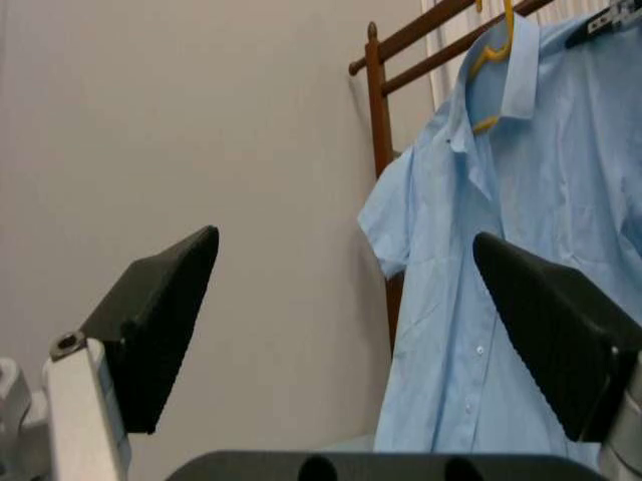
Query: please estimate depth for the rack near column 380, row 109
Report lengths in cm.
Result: 86.7 centimetres
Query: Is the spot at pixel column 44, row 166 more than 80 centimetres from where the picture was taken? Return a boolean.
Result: False
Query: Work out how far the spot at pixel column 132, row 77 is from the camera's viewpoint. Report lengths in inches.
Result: 19.9 inches
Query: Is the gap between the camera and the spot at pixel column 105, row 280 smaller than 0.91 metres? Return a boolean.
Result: True
